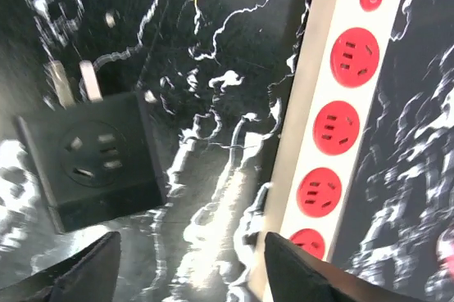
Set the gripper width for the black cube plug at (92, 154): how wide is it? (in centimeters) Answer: 5.4 centimeters.
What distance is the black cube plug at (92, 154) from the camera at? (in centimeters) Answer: 14.6 centimeters.
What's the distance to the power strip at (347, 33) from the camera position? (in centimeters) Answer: 19.7 centimeters.
